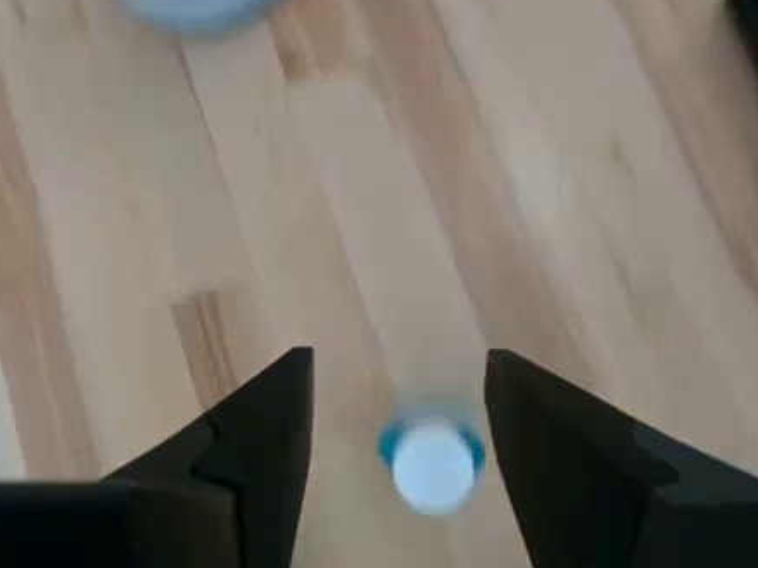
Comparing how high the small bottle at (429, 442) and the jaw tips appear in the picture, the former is lower.
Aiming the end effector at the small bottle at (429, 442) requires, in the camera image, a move down.
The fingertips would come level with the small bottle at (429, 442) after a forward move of 37 millimeters.
